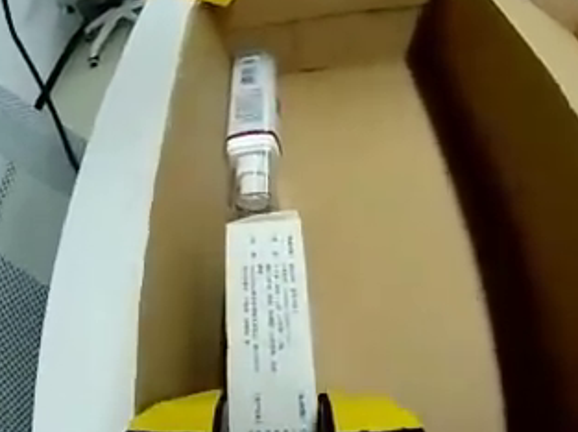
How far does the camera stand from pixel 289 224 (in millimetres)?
136

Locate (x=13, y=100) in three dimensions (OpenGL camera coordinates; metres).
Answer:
(-0.212, 0.091, -0.236)

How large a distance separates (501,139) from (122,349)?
0.23m

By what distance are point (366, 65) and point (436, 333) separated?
188 millimetres

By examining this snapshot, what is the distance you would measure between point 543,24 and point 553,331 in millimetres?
179

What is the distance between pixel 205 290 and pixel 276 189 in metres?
0.08

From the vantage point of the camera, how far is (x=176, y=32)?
0.34 m

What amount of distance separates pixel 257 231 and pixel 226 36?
0.533 ft

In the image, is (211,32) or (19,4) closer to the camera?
(211,32)

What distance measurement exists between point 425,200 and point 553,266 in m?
0.08

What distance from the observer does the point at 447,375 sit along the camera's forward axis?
155 millimetres

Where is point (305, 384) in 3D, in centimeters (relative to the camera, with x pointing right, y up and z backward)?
(0.5, -5.0, -10.8)

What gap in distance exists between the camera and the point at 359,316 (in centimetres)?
17.6

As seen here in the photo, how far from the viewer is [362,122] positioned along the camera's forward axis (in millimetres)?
233

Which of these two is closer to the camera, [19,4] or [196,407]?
[196,407]

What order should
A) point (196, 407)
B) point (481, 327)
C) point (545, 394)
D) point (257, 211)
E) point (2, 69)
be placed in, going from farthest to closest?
1. point (2, 69)
2. point (257, 211)
3. point (481, 327)
4. point (545, 394)
5. point (196, 407)

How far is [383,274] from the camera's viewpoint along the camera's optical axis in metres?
0.18

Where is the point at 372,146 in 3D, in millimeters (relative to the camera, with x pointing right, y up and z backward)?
(49, 41, -223)

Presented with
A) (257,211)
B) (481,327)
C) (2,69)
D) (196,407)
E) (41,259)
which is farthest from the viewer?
(2,69)

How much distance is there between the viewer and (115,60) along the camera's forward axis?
5.528 ft

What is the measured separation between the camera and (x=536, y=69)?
0.431 feet

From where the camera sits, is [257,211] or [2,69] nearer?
[257,211]

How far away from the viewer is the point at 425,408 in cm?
14.9
